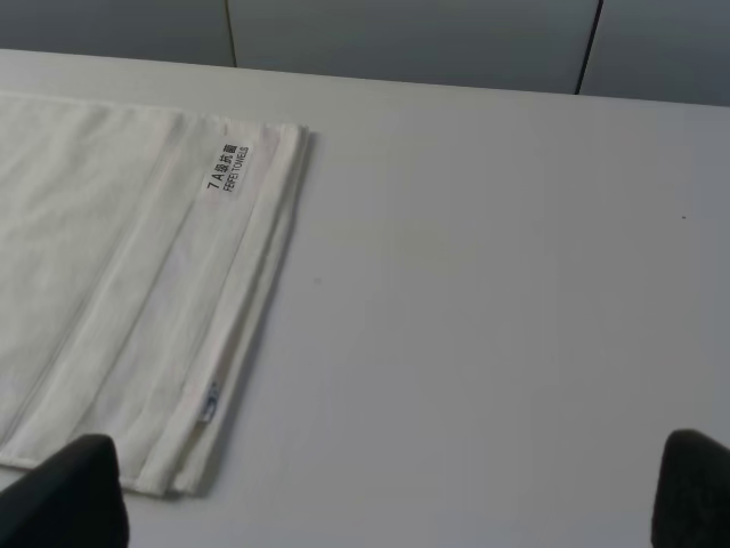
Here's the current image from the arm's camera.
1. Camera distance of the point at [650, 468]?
About 40.0 centimeters from the camera.
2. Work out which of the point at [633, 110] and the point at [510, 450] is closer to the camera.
The point at [510, 450] is closer.
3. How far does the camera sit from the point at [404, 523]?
37.6 centimeters or so.
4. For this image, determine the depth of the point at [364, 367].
Roughly 43.8 centimeters.
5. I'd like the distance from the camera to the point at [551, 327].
About 46.1 centimeters from the camera.
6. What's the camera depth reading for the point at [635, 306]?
47.4 centimeters from the camera.
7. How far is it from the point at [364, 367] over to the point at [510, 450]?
Straight line: 10.1 centimeters.
